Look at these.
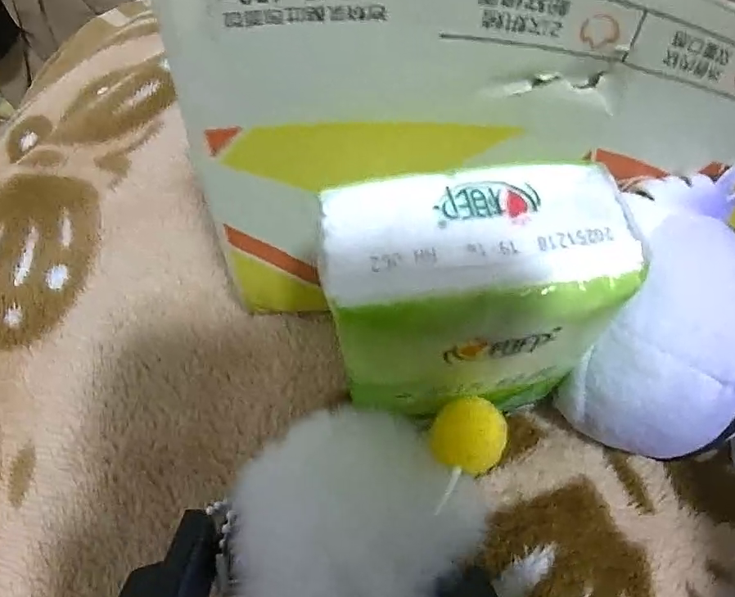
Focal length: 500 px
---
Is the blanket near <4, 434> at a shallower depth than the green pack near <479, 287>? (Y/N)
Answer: N.
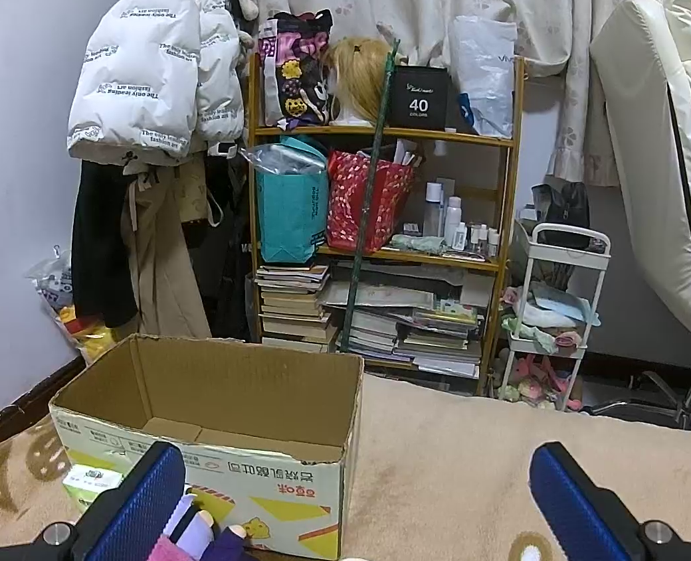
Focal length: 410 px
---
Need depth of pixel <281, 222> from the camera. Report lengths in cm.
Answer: 105.1 cm.
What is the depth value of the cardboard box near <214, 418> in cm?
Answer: 40.3 cm.
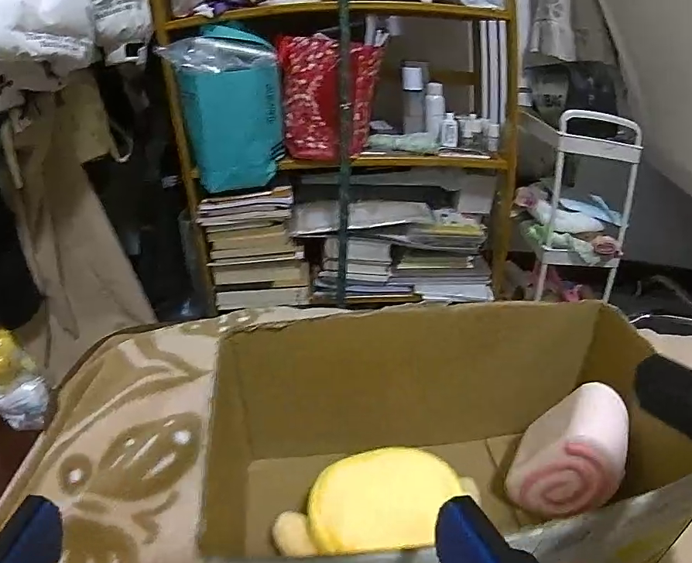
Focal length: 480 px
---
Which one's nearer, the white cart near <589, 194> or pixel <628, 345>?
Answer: Pixel <628, 345>.
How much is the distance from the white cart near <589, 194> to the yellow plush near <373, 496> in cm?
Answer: 107.7 cm.
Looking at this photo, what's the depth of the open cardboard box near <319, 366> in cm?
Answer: 26.9 cm.
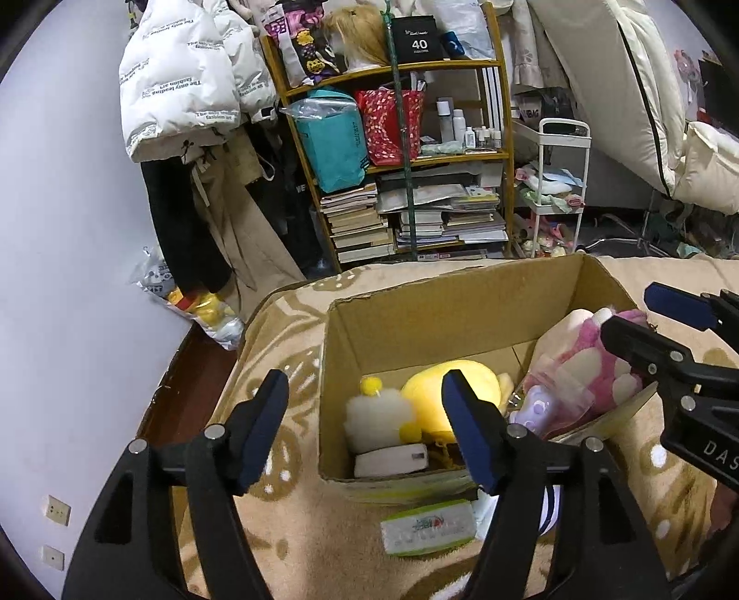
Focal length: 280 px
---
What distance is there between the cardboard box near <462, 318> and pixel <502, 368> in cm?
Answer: 7.6 cm.
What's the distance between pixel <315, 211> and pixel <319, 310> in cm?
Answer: 63.8 cm.
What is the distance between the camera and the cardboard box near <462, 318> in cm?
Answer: 24.5 cm.
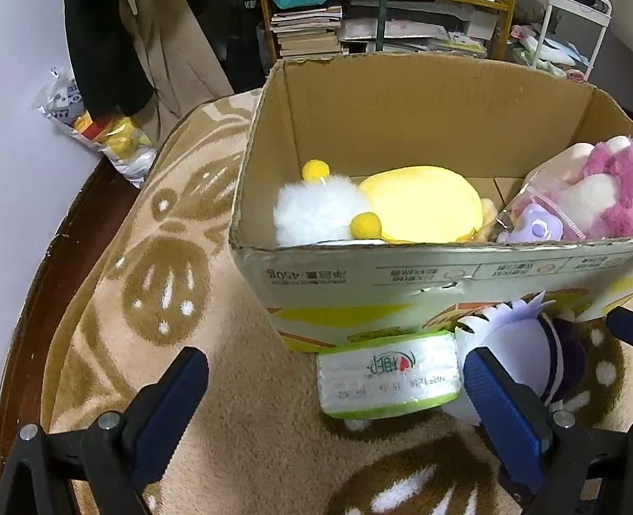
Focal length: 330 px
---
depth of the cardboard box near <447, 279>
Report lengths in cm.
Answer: 10.7 cm.
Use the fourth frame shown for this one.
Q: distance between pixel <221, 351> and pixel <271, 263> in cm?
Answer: 44.0 cm.
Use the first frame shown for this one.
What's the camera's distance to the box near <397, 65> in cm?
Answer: 8.1 cm.
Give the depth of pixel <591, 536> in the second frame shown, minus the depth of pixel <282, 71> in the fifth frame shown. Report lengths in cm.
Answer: -11.4 cm.
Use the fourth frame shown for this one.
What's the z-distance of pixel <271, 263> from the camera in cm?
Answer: 96.3 cm.
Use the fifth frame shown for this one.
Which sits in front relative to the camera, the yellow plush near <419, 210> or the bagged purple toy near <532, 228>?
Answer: The bagged purple toy.
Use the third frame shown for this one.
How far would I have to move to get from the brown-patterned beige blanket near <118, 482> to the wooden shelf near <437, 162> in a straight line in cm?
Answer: 85.5 cm.
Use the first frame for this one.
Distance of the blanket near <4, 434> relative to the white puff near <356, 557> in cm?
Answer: 14.0 cm.
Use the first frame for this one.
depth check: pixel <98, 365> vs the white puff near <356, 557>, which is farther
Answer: Pixel <98, 365>.
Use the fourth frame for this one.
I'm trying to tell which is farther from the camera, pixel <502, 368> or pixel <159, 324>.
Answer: Pixel <159, 324>.
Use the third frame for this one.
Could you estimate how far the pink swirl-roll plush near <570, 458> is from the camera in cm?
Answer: 22.6 cm.
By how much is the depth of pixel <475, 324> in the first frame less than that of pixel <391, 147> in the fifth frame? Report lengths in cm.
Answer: 15.2 cm.
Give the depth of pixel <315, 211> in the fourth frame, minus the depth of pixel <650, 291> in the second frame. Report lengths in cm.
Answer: -18.6 cm.
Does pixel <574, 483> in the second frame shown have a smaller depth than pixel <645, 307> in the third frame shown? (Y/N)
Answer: Y.
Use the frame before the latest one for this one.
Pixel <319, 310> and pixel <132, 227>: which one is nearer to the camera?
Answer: Pixel <319, 310>.
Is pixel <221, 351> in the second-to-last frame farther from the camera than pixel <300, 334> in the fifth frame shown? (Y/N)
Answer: Y.
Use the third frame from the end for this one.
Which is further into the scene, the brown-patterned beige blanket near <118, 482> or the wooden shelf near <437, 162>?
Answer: The wooden shelf.
